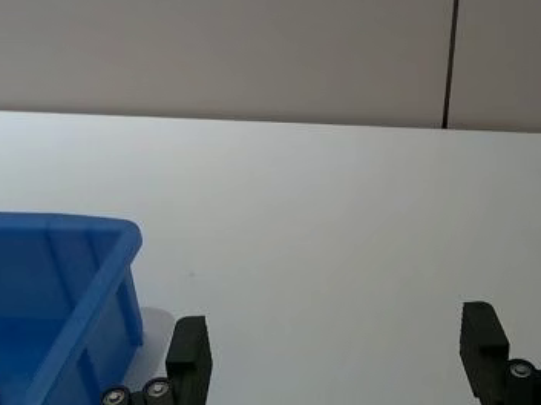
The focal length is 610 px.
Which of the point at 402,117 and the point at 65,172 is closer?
the point at 65,172

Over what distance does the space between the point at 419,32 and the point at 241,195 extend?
0.203 metres

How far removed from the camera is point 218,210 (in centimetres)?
45.3

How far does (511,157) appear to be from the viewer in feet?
1.579

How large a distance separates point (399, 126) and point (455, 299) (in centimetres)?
22.5

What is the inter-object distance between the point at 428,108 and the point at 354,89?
0.225ft

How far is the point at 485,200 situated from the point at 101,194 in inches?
11.54

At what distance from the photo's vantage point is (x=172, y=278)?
39.8 centimetres

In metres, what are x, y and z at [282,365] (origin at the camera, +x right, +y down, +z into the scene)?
(0.007, 0.089, 0.335)

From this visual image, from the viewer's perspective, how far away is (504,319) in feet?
1.142

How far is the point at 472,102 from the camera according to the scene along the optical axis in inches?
20.58

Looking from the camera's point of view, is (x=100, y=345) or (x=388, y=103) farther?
(x=388, y=103)

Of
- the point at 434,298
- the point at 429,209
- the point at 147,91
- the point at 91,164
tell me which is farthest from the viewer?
the point at 147,91

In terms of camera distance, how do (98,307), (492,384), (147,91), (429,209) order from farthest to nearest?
(147,91) > (429,209) > (98,307) > (492,384)

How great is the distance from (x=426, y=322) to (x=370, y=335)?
0.115 ft

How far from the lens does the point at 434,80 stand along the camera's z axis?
1.699 ft

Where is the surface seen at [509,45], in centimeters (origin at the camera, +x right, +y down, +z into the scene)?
(20.1, -13.2, 48.7)

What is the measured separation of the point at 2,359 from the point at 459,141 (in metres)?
0.373

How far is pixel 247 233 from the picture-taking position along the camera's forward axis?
43.0 cm

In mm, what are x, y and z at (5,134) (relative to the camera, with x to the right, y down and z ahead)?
(-240, -63, 564)

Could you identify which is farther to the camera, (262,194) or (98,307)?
(262,194)

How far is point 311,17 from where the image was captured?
0.505 m

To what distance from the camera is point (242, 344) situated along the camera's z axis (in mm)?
349
